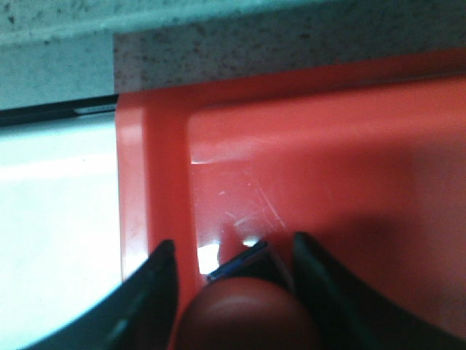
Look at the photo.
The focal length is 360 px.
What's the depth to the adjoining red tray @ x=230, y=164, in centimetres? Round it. 17
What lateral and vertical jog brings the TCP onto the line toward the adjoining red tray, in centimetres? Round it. 0 to the left, then 1 up
